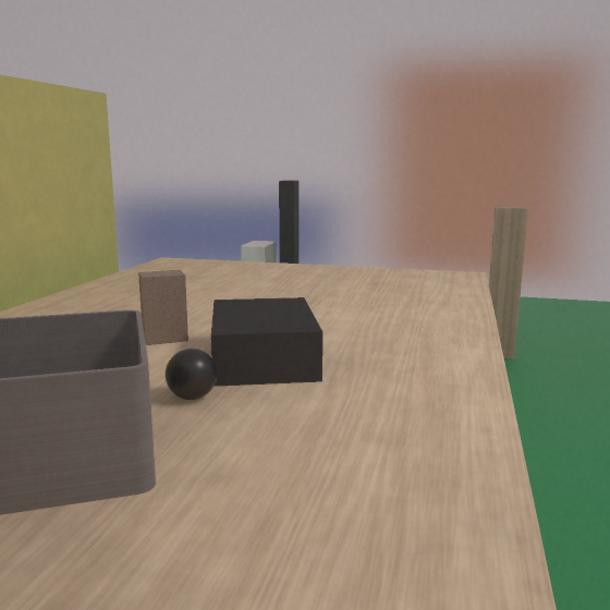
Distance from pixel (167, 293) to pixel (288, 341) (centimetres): 27.9
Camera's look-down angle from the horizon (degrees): 14
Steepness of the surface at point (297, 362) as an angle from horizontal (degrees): 90
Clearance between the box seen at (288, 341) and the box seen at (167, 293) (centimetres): 4.7
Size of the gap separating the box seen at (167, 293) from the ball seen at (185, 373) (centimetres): 22.0
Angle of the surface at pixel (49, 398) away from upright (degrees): 0
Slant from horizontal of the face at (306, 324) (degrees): 0
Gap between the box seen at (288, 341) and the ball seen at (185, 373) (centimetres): 1.2
